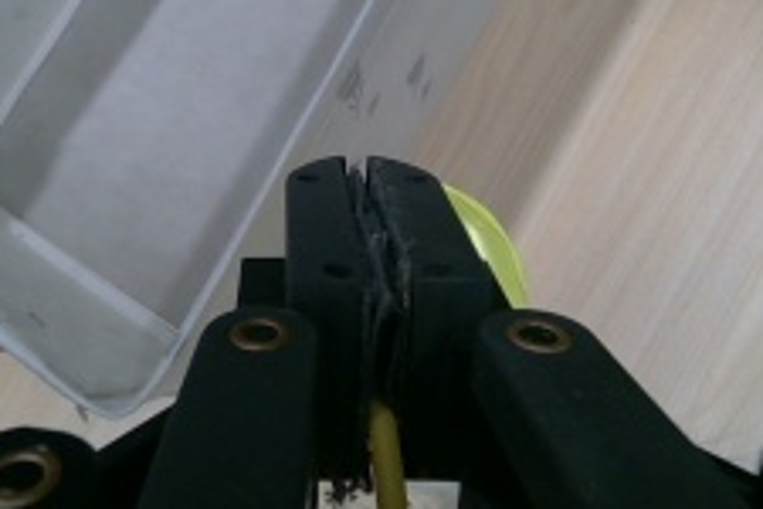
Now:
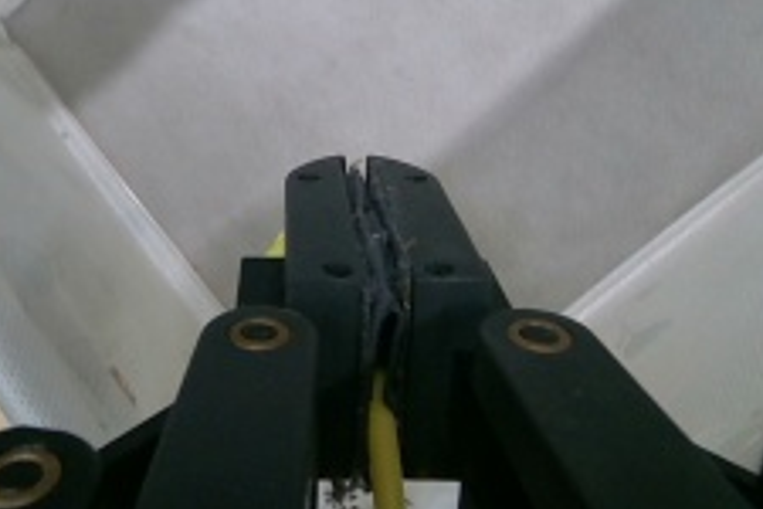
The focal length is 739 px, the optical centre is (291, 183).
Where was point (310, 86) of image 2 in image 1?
[155, 155]
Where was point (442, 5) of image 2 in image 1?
[217, 79]
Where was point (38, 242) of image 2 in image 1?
out of view
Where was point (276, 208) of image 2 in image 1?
[156, 234]
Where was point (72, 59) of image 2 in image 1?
[14, 189]
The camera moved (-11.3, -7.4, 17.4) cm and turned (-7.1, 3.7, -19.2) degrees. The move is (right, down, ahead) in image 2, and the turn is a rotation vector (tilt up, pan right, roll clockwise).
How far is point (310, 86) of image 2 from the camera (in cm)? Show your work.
Same point in image 1: (155, 155)
Lens distortion: small
Without the rotation = (155, 155) rotated by (7.1, -3.7, 19.2) degrees = (136, 10)
Parallax in x = 136 − 310 = -174 px
Pixels from centre = 136 − 291 = -155 px
Depth = (focal length × move right − pixels from centre × move ahead) / parallax = (739 × (-11.3) − (-155) × 17.4) / (-174) = (-8350.7 − (-2697)) / (-174) = -5653.7 / (-174) = 32.5 cm
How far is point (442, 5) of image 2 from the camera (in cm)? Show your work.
Same point in image 1: (217, 79)
Lens distortion: small
Without the rotation = (217, 79) rotated by (7.1, -3.7, 19.2) degrees = (222, -43)
Parallax in x = 222 − 442 = -220 px
Pixels from centre = 222 − 291 = -69 px
Depth = (focal length × move right − pixels from centre × move ahead) / parallax = (739 × (-11.3) − (-69) × 17.4) / (-220) = (-8350.7 − (-1200.6)) / (-220) = -7150.1 / (-220) = 32.5 cm
